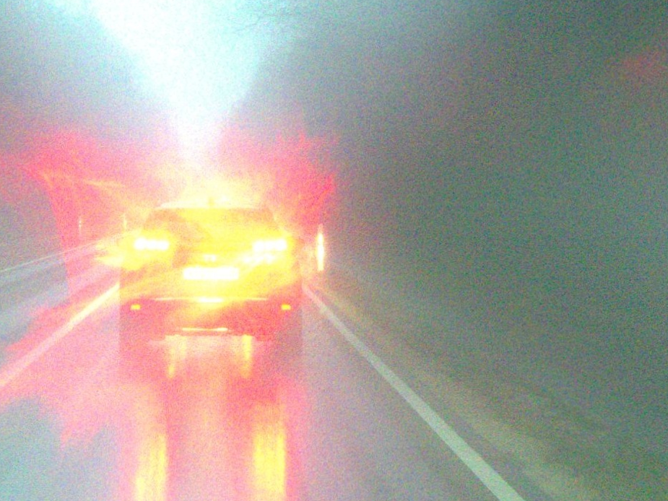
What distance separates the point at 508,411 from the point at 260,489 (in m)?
4.47

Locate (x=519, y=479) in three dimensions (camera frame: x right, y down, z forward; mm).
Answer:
(1005, 1236, 13478)

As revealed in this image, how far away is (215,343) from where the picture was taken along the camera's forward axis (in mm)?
22518

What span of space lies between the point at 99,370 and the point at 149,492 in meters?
1.19

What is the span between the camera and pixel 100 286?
877 inches

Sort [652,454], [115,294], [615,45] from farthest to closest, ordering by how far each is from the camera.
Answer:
[615,45], [115,294], [652,454]

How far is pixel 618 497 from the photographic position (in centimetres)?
1295

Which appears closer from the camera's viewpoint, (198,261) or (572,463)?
(572,463)

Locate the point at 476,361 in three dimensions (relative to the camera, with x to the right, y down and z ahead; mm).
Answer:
(1385, 1072, 24140)

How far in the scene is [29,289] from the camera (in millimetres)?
22353

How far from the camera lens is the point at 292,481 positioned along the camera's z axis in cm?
2248

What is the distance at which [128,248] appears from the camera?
22.3m

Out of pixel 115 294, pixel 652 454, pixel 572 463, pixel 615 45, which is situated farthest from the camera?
pixel 615 45

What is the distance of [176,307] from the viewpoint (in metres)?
22.4

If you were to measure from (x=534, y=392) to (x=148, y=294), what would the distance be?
3.91 m

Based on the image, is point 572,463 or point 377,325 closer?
point 572,463

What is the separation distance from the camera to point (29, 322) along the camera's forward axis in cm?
2235

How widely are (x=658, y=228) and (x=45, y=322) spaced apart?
95.4ft

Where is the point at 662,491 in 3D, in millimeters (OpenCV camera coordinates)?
(1805, 1316, 13664)

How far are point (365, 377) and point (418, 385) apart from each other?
76.7 inches

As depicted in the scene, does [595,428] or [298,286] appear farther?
[298,286]

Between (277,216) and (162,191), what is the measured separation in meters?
1.07

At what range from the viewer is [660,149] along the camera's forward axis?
50325 millimetres
